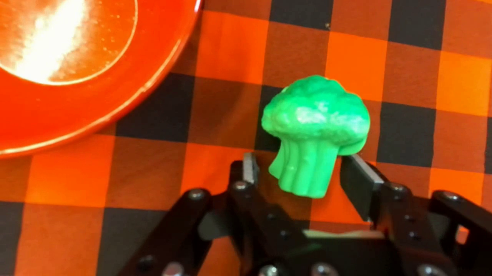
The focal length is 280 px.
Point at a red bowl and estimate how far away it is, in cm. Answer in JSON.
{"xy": [91, 50], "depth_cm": 16.1}
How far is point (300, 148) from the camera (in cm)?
13.0
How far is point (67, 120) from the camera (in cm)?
12.3
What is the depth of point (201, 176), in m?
0.17
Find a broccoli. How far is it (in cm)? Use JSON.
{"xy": [315, 117], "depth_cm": 12.1}
